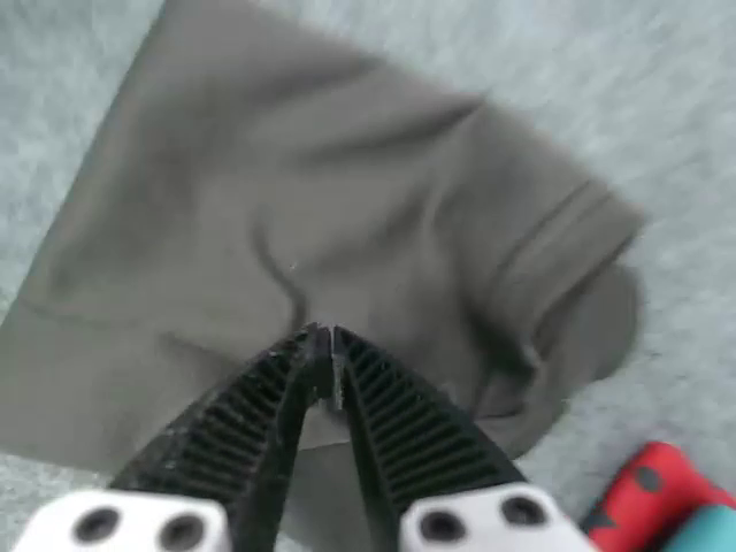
**Question:** How much extra distance from the camera does the spot at [588, 473] have compared with the spot at [490, 76] (centimeters)?
**Answer:** Roughly 2.9 centimeters.

**Question:** Quick one: depth of the spot at [545, 17] (centimeters)?
**Answer:** Roughly 18.4 centimeters.

**Question:** For the spot at [712, 27] and the spot at [112, 113], which is farther from the camera?
**Answer:** The spot at [712, 27].

